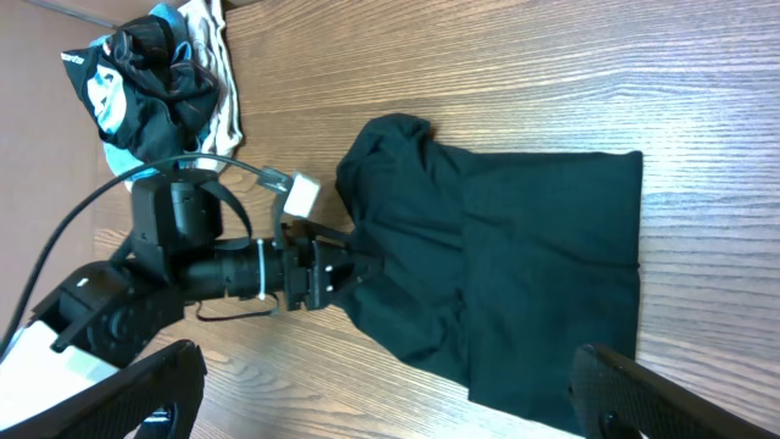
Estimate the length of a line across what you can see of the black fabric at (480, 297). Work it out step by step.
Real size ≈ 23.5 cm
Edges: (466, 385), (503, 154)
Apparent size = √((503 - 466)² + (385 - 154)²) = 234 px
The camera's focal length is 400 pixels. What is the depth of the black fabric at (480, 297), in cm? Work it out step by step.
Distance from the camera = focal length · real size / apparent size = 400 · 23.5 / 234 = 40.2 cm
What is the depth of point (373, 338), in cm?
46.5
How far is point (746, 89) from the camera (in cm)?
29.8
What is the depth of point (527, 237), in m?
0.375
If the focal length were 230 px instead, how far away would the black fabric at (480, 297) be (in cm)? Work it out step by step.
Distance from the camera = focal length · real size / apparent size = 230 · 23.5 / 234 = 23.1 cm
